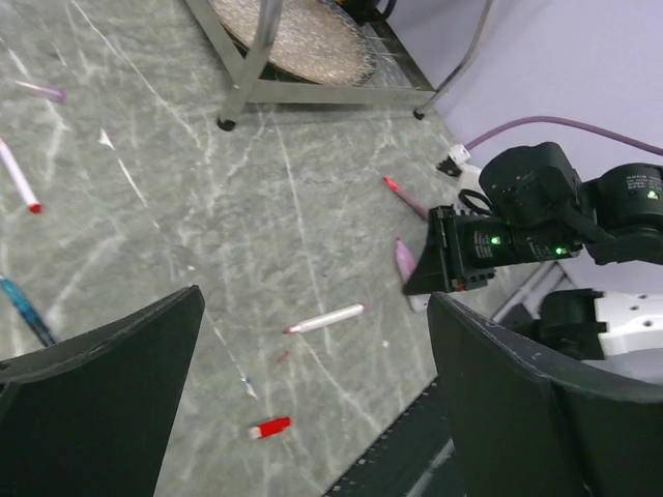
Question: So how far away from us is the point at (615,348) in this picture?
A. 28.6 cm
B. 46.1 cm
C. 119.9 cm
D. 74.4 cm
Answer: B

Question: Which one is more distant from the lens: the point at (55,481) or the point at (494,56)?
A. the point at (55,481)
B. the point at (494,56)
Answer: B

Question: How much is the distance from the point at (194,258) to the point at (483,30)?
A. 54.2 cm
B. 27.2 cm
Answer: A

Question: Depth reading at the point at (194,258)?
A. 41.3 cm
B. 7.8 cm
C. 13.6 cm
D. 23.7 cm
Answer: A

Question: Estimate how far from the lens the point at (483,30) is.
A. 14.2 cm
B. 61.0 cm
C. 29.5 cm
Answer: B

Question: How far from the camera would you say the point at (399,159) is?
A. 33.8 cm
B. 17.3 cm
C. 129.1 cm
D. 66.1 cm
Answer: D

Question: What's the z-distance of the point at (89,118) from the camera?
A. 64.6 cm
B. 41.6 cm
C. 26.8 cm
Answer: B

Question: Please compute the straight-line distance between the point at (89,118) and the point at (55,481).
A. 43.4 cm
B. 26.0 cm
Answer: A

